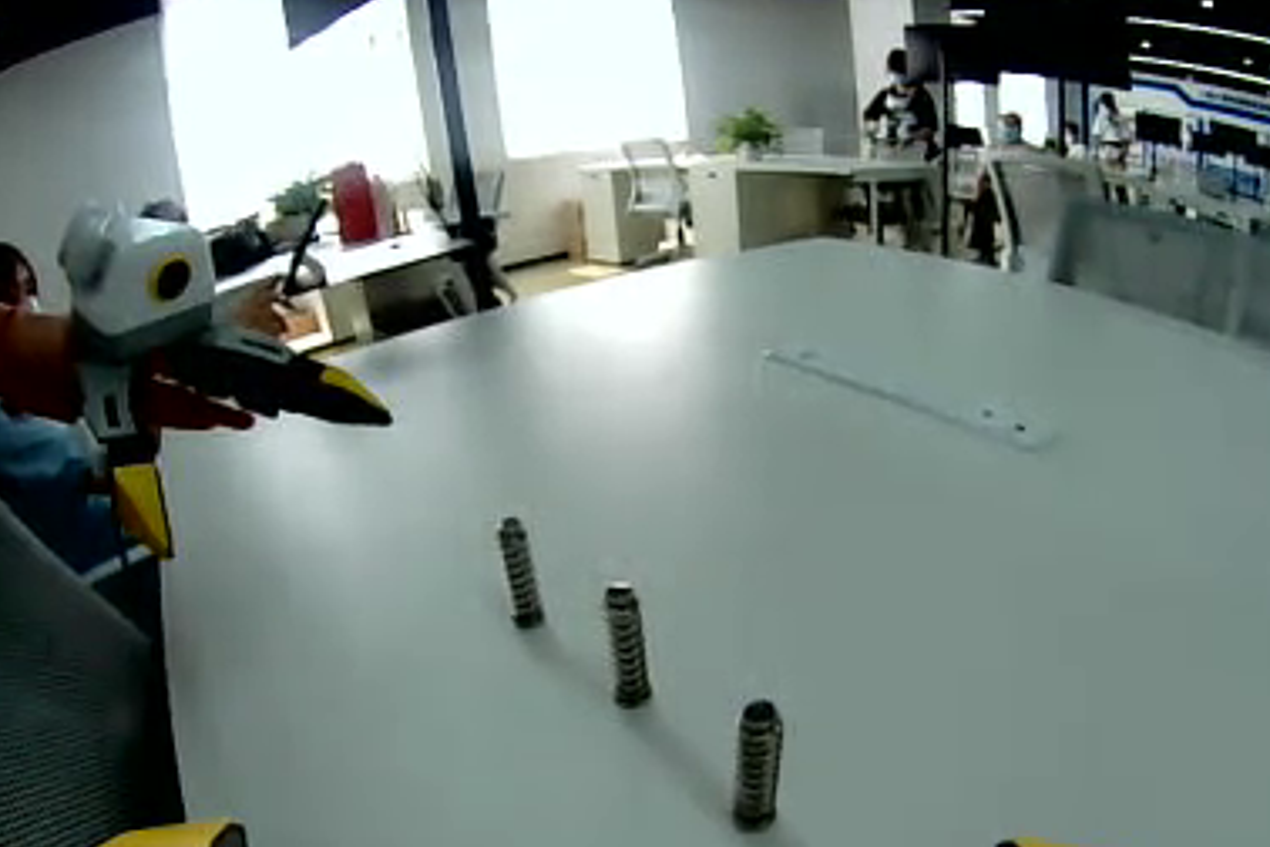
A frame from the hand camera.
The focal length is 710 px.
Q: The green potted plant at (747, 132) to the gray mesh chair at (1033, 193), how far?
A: 3031 millimetres
